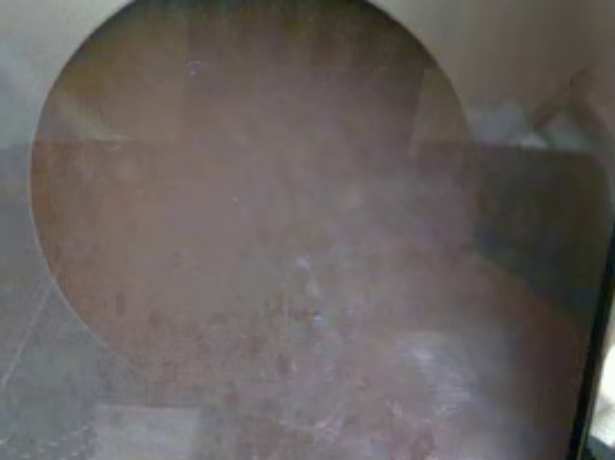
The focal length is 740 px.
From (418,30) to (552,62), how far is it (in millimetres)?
14

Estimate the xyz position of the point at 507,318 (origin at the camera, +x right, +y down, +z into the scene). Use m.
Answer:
(0.022, 0.010, 0.085)

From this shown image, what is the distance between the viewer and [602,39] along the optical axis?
75mm

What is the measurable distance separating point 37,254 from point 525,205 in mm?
53

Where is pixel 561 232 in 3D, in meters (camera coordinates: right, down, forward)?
(0.027, 0.000, 0.082)

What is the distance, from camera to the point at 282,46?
73mm

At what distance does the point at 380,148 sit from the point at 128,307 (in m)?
0.032

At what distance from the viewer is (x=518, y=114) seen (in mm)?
77

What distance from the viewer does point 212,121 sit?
75mm

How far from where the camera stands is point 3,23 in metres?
0.070

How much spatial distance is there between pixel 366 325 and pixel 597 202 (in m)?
0.028

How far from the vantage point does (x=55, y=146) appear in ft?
0.244

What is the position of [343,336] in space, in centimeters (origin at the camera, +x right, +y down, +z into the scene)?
(0.4, 1.2, 8.4)

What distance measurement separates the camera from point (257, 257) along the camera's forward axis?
0.080m

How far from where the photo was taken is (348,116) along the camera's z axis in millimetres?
76

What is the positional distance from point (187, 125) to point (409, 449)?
1.84 inches

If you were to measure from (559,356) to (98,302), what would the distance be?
0.053 metres

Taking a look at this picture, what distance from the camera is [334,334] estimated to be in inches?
3.30
